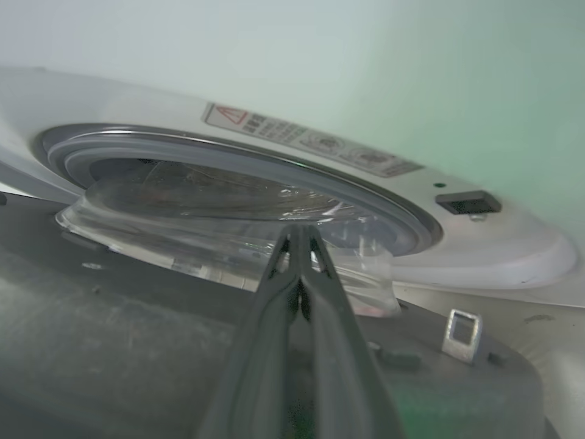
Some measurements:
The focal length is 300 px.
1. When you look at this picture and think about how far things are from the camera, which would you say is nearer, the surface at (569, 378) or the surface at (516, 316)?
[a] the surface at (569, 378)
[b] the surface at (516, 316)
[a]
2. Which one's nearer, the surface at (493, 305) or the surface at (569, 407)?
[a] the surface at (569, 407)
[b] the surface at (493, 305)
[a]
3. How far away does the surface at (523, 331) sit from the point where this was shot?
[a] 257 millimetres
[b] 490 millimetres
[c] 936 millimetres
[b]
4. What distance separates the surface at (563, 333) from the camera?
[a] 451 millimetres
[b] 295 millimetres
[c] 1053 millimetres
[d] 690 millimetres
[a]
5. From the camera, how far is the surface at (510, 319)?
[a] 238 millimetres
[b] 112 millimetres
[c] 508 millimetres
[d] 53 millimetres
[c]
